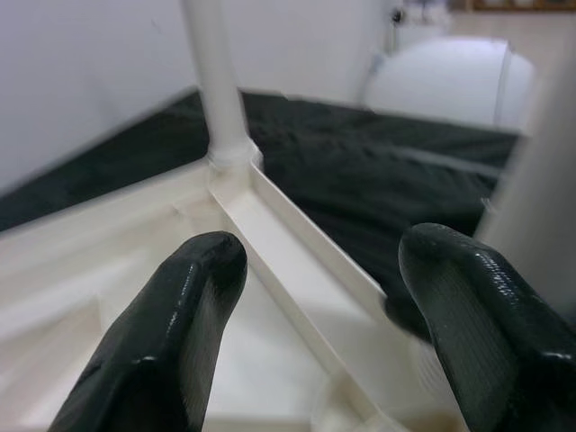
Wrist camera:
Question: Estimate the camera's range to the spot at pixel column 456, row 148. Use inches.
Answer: 17

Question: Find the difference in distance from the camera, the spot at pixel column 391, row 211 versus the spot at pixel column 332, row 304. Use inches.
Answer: 3

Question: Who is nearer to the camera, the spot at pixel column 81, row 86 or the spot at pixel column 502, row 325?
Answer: spot at pixel column 502, row 325

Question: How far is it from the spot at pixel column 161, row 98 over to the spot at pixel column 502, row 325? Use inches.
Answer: 23

